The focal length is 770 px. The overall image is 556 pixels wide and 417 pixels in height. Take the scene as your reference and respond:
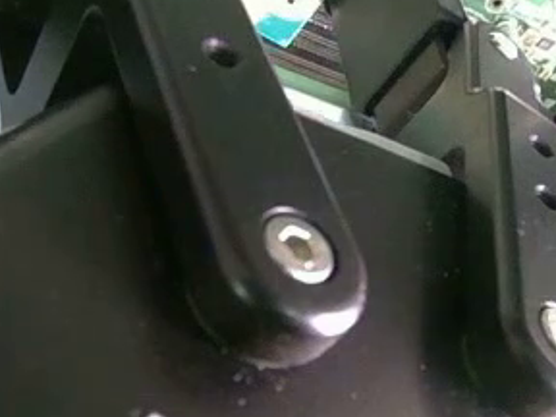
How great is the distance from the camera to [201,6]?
92 mm

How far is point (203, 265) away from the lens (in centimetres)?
6.9

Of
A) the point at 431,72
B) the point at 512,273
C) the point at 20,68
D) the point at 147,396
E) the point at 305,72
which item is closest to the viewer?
the point at 147,396

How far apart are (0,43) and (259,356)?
77 mm

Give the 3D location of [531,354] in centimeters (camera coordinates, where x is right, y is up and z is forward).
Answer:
(2.7, -1.5, 8.0)

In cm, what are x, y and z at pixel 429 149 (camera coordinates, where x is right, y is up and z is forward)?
(2.5, 1.0, 12.8)

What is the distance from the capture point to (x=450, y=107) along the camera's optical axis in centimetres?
12.9

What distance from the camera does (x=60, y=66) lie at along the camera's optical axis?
0.104 m

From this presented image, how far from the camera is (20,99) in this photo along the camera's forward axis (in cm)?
11.8

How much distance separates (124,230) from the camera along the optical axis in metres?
0.075

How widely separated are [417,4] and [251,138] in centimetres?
8.5

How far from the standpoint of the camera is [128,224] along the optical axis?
0.075 metres

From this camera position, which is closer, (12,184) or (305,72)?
(12,184)

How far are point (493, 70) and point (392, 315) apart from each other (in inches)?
2.56

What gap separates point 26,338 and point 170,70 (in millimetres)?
32

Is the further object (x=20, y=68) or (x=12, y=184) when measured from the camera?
(x=20, y=68)

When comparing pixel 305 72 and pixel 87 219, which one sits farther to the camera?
pixel 305 72

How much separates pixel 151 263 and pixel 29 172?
1.5cm

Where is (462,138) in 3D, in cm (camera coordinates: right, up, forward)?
(2.8, 1.1, 11.8)

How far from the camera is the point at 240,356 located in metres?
0.070

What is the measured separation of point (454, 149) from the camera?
11.9 centimetres

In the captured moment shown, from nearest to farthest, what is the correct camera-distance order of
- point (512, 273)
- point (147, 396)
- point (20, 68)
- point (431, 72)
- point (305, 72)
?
point (147, 396), point (512, 273), point (20, 68), point (431, 72), point (305, 72)
